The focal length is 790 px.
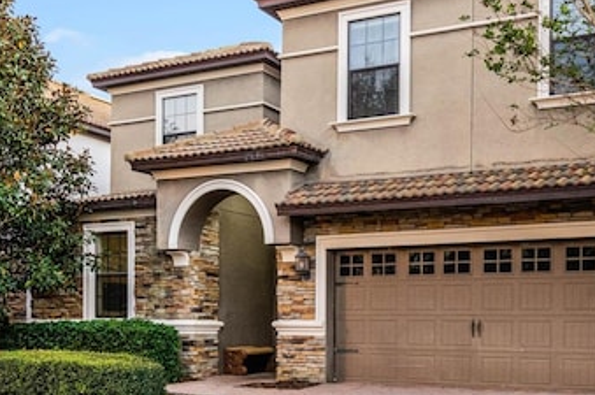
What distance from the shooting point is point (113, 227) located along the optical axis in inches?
609

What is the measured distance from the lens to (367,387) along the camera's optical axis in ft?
39.3

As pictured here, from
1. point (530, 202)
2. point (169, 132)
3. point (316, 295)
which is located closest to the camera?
point (530, 202)

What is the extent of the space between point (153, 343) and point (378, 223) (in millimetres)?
4245

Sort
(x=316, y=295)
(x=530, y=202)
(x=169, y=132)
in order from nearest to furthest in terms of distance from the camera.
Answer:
(x=530, y=202) < (x=316, y=295) < (x=169, y=132)

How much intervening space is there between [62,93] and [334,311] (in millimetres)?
6385

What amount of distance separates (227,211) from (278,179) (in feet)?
9.41

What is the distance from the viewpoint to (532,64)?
9.95 m

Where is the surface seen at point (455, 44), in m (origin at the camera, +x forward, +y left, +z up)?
(11.93, -2.44, 2.36)

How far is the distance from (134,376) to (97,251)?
6.11 m

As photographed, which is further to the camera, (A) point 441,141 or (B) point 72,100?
(B) point 72,100

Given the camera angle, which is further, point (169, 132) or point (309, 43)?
point (169, 132)

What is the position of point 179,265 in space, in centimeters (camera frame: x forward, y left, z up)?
(1427, 205, -120)

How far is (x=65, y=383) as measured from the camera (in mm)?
10489

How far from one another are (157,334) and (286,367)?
2261mm

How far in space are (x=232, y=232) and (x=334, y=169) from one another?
3.44m

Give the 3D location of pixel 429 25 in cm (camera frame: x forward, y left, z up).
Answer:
(1218, -207, 271)

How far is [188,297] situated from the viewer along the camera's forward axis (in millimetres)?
14275

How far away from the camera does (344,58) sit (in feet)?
42.7

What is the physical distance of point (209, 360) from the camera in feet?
47.6

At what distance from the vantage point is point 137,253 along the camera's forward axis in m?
15.1

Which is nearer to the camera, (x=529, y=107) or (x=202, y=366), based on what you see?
(x=529, y=107)

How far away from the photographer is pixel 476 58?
11654 mm
